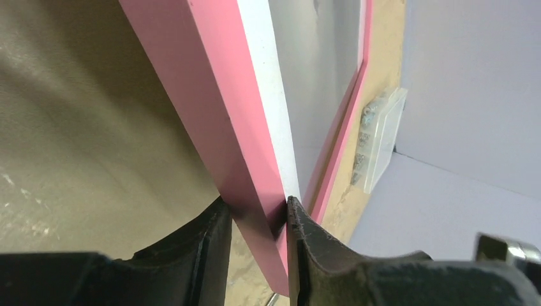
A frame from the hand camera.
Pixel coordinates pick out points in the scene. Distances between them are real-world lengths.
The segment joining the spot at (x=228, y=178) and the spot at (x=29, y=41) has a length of 4.1 in.
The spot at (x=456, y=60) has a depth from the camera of 22.1 in.
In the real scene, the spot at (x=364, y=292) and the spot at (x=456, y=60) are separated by 26.8 in, point to point.
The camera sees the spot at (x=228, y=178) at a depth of 4.3 in.
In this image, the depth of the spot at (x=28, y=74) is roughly 4.6 in.
